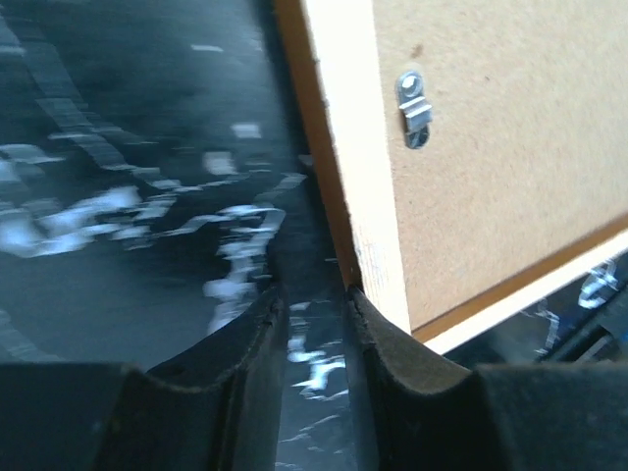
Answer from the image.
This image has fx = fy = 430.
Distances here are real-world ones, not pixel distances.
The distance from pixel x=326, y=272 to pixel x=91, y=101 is 3.6 inches.
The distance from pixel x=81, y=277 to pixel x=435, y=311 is 5.5 inches.
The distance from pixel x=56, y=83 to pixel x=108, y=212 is 1.3 inches.
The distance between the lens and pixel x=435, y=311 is 7.4 inches.
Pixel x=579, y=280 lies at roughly 9.5 inches from the camera.
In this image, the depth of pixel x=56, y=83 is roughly 3.6 inches.
